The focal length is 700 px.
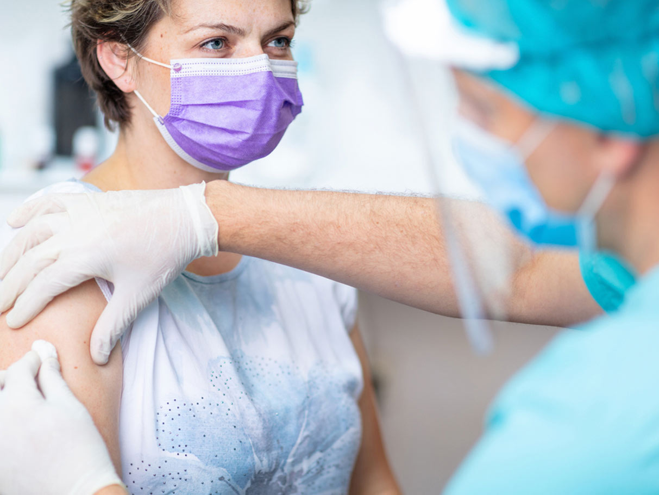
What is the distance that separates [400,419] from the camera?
9.44 ft

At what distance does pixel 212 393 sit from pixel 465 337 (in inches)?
74.1

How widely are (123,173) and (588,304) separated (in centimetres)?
85

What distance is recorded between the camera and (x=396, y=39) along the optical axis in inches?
29.3

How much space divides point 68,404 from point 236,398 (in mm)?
308

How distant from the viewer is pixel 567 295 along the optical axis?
1207mm

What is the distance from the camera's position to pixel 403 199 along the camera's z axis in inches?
51.9

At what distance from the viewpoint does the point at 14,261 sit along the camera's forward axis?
1.07 m

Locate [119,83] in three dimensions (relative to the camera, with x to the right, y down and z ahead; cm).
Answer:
(-39, -30, 129)

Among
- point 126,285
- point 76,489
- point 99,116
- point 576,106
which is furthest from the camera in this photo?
point 99,116

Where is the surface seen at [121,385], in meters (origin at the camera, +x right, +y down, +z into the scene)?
(-0.33, 0.22, 1.10)

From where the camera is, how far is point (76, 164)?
96.8 inches

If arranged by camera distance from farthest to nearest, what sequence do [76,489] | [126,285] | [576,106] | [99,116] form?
[99,116] → [126,285] → [76,489] → [576,106]

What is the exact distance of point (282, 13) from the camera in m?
1.29

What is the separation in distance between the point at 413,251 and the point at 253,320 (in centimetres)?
33

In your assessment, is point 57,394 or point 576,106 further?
point 57,394

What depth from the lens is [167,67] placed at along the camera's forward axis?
1.24 metres

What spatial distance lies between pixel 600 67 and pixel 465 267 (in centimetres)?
29

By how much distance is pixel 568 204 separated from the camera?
2.33 feet

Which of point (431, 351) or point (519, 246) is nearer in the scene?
point (519, 246)

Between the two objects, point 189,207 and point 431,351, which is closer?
point 189,207

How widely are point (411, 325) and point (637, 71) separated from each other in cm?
232

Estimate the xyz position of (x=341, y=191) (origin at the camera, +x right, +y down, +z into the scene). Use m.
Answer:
(0.02, -0.11, 1.32)
